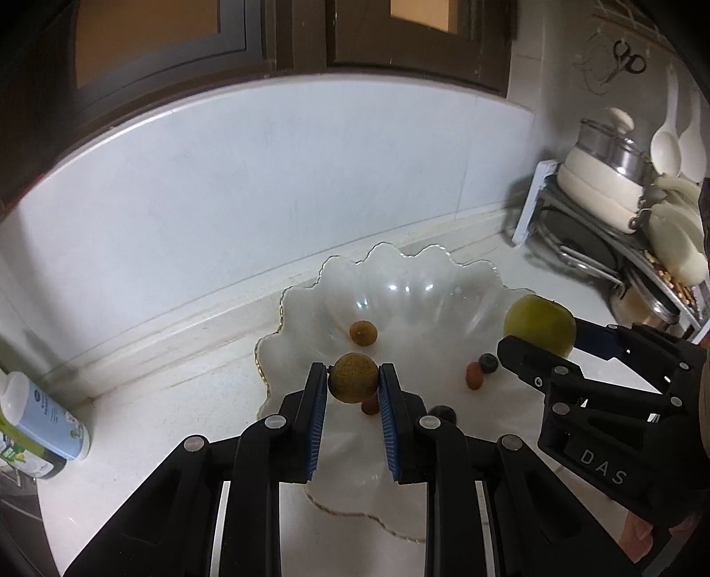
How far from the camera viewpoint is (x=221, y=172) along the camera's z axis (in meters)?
0.188

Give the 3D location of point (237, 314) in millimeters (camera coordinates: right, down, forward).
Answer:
(-123, 15, 277)

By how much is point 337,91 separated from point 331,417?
28.2 centimetres

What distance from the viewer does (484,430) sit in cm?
21.0

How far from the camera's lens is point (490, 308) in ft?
0.896

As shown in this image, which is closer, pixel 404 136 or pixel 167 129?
pixel 167 129

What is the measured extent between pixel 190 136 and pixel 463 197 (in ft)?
1.168

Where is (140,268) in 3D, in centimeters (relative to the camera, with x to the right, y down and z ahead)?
(-19.4, -3.0, 19.5)

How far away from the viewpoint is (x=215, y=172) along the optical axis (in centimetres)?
18.5

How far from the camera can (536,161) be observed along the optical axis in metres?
0.394

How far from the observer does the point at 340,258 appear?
0.916 feet

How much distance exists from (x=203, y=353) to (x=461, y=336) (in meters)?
0.291

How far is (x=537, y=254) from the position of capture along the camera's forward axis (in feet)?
1.371

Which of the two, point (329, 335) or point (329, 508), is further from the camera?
point (329, 335)

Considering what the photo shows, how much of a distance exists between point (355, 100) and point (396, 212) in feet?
0.495

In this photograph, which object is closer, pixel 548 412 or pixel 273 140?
pixel 548 412

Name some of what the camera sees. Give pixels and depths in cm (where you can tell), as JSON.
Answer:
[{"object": "brown fruit", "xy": [354, 377], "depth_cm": 10.9}, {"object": "pot rack", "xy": [529, 205], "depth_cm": 34.8}, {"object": "small round fruit", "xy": [363, 332], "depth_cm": 26.7}, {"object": "scalloped bowl", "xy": [448, 275], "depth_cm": 29.4}, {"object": "counter", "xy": [147, 426], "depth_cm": 20.7}, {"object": "pump bottle", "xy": [42, 422]}]

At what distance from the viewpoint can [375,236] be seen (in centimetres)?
32.8
